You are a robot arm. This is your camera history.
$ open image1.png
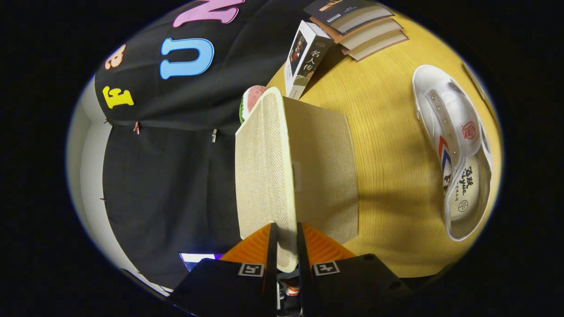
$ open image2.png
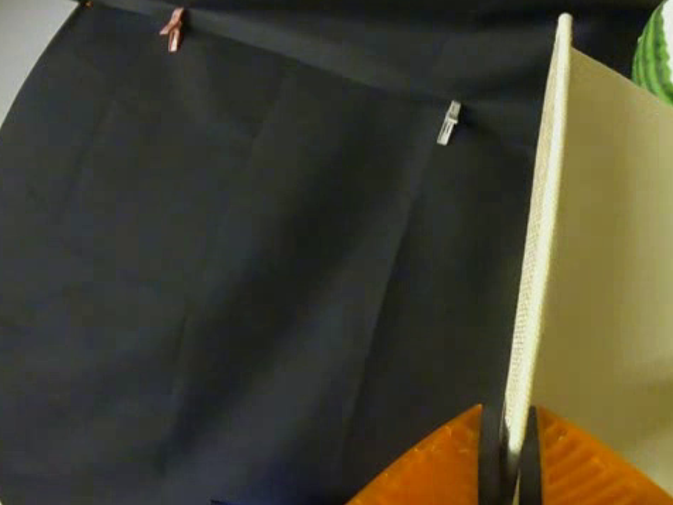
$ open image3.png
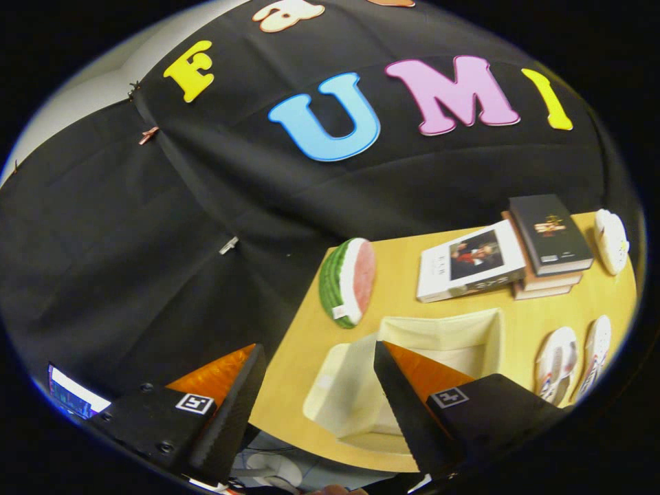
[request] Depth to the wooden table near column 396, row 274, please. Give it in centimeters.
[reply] 66.1
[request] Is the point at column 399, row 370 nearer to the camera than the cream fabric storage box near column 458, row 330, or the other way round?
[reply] point at column 399, row 370
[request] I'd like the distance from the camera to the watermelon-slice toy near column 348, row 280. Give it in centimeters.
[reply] 54.6
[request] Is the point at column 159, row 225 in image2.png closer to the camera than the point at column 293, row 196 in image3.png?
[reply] no
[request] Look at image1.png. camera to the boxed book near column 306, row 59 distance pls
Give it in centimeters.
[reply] 25.6
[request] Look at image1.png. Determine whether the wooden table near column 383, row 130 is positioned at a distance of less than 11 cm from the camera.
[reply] no
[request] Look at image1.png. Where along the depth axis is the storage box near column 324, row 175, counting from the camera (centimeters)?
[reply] 19.7
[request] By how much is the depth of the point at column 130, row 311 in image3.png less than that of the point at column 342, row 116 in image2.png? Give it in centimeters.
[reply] 40.4
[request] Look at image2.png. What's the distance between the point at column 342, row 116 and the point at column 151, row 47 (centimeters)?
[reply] 54.5
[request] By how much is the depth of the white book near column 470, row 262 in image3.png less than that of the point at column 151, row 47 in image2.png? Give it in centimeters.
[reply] 52.0
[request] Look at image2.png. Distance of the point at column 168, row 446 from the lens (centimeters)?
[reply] 97.2
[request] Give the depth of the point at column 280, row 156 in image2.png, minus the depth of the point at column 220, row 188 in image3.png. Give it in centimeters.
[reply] 12.9
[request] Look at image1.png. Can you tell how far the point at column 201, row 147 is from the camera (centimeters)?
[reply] 100.0
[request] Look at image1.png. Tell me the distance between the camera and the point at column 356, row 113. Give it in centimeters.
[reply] 26.7
